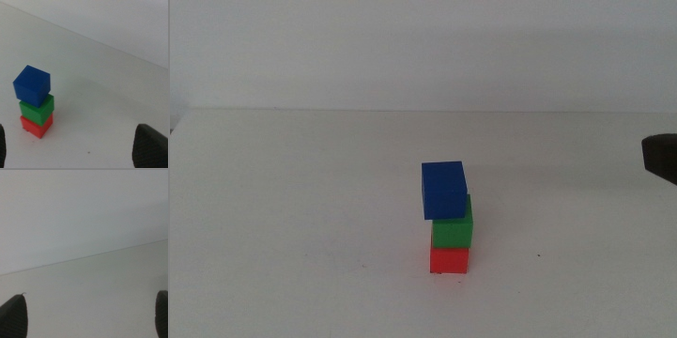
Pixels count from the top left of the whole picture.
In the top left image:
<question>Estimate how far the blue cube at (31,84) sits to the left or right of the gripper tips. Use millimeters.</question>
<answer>left by 52</answer>
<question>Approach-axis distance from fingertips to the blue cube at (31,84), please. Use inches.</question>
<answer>9.7</answer>
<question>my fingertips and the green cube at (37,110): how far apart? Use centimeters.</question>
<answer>27.8</answer>
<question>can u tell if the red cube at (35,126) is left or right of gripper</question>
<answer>left</answer>
